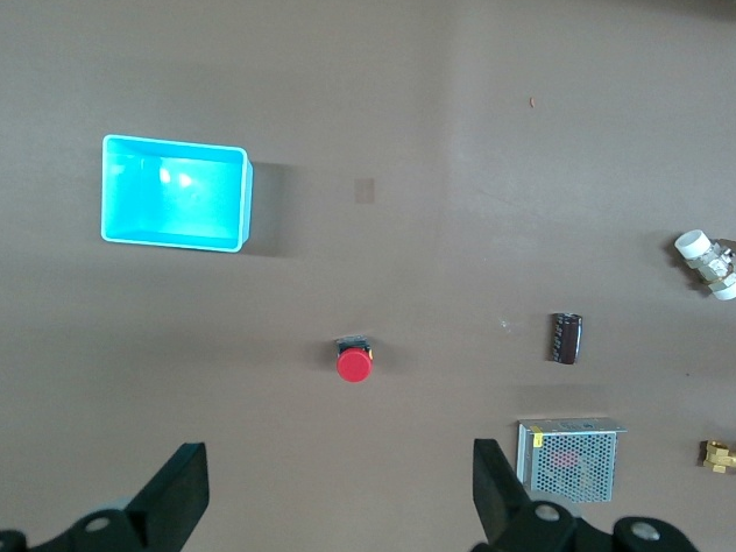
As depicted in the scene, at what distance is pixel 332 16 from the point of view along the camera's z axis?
1.707ft

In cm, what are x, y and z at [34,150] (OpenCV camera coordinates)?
(-38.4, -14.4, 52.0)

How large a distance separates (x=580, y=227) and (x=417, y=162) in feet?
0.737

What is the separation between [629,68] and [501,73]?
16.1 cm

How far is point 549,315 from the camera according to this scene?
58.2 cm

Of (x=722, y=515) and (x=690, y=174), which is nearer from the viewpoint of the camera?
(x=690, y=174)

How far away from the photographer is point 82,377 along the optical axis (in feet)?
1.822

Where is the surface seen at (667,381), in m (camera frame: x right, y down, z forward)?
(0.408, 0.143, 0.603)

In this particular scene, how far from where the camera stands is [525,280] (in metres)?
0.575

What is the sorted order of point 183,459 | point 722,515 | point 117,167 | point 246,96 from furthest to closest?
point 722,515
point 246,96
point 117,167
point 183,459

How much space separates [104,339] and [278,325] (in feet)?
0.701

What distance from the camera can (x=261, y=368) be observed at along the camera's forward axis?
56.8 cm

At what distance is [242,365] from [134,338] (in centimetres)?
13.5

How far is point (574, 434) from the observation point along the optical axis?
0.568 meters

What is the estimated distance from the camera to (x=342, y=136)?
1.767ft

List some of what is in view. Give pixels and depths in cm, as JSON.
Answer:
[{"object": "red button", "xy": [354, 361], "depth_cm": 49.7}]

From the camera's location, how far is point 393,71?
0.532 meters

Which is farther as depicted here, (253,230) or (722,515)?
(722,515)
